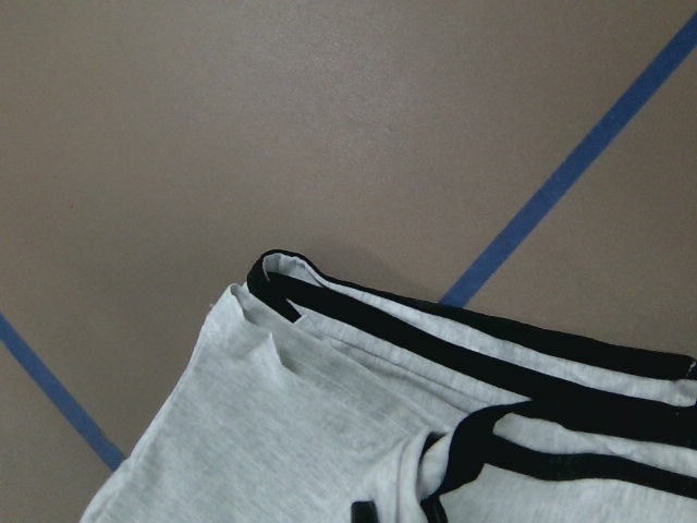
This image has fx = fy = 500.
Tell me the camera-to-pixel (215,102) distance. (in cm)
Estimated at 26.4 cm.

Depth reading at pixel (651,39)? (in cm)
Close to 23.0 cm.

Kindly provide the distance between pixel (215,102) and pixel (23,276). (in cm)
Approximately 14.1 cm.

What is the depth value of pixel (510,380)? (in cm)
I'd estimate 21.8 cm.

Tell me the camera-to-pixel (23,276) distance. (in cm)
Looks like 27.4 cm.

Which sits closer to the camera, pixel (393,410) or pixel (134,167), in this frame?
Pretty sure it's pixel (393,410).

